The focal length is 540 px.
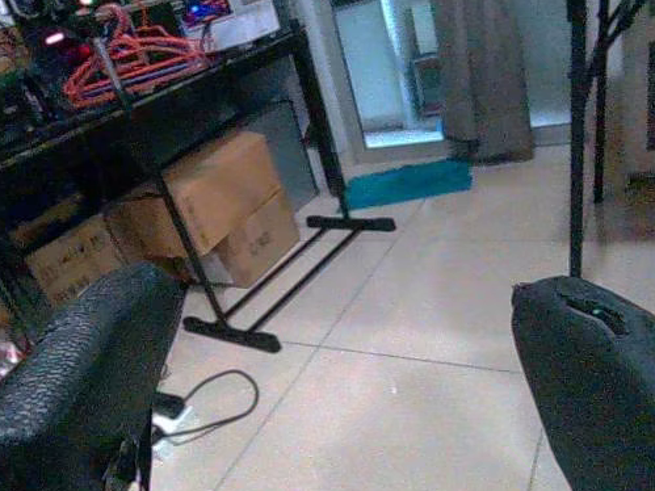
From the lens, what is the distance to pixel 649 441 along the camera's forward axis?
0.221 ft

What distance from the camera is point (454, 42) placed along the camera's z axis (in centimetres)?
171.8

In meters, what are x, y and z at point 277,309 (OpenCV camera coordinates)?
(-0.139, 0.178, 1.487)

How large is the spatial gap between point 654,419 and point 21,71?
5.036 feet

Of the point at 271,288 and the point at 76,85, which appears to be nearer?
the point at 76,85

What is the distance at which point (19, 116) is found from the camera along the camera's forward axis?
1.32m

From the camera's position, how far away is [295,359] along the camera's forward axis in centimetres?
129.2

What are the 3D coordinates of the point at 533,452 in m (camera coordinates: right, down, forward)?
(0.356, 0.358, 0.930)

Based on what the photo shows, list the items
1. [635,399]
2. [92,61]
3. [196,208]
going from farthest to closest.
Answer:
1. [196,208]
2. [92,61]
3. [635,399]

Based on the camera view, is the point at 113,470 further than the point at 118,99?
No

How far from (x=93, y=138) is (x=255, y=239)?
1.946 feet

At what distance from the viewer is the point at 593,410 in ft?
0.25

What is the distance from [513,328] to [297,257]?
63.35 inches

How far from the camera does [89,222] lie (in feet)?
4.78

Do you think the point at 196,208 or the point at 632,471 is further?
the point at 196,208

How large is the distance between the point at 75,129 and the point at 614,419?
124.8 centimetres

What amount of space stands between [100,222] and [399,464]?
103.6 cm

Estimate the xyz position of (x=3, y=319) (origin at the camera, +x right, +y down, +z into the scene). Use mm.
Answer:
(-670, 153, 1071)

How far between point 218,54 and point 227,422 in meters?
1.02

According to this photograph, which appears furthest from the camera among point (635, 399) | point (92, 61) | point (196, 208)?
point (196, 208)

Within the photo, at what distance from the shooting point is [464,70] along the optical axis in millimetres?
1740

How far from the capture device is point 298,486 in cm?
98.3

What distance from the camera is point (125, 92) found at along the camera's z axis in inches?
45.72
